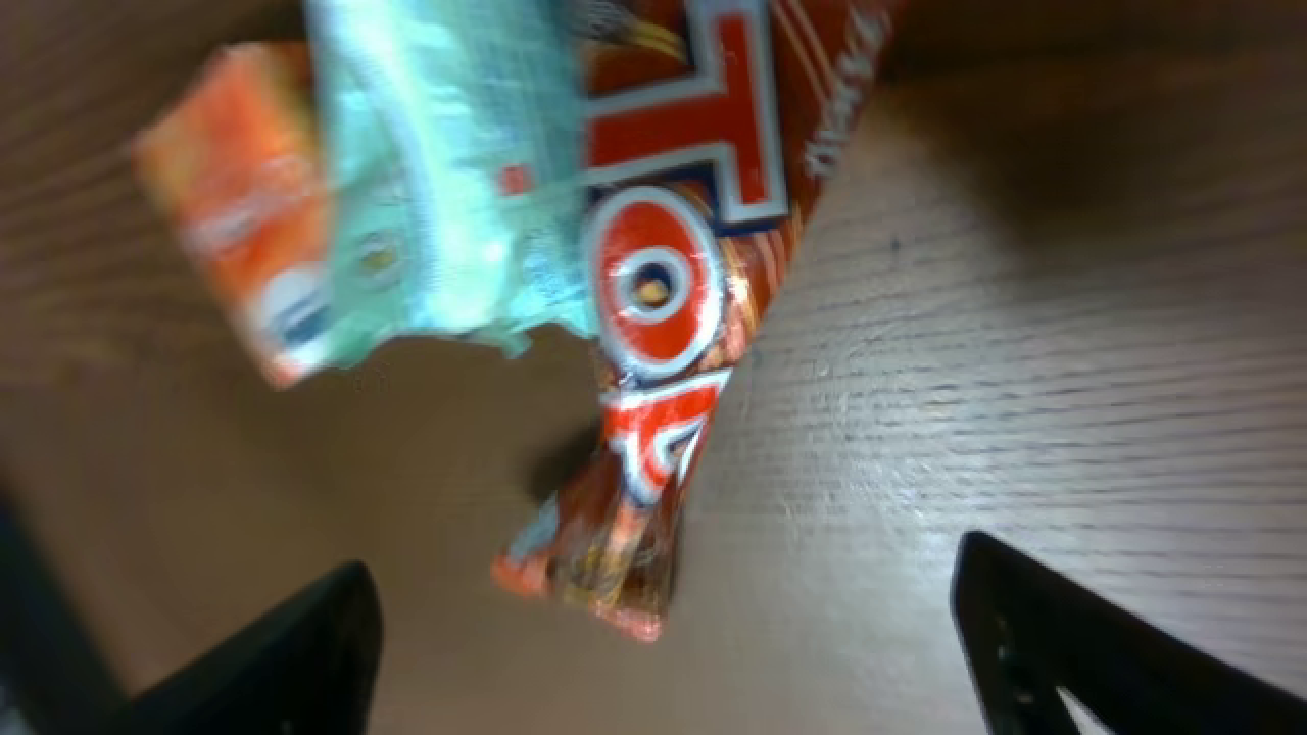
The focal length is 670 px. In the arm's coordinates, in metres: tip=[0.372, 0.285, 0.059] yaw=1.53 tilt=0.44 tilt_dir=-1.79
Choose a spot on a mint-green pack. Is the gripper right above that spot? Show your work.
Mint-green pack: at (452, 99)
Going straight down, the gripper lands at: (776, 418)
Error right in the image: about -0.048 m
Error up in the image: about 0.069 m
Image right, in the arm's axes = (cos(yaw), sin(yaw)) = (cos(1.53), sin(1.53)) = (0.041, 0.999)
Image up, in the arm's axes = (-sin(yaw), cos(yaw)) = (-0.999, 0.041)
Move = error right * image right + error up * image up = -0.048 * (0.041, 0.999) + 0.069 * (-0.999, 0.041) = (-0.071, -0.045) m
New position = tip + move = (0.372, 0.285) + (-0.071, -0.045) = (0.301, 0.240) m
Length of the move = sqrt((-0.071)^2 + (-0.045)^2) = 0.084 m
Lined up (within 0.02 m)? 0.084 >= 0.02, so no
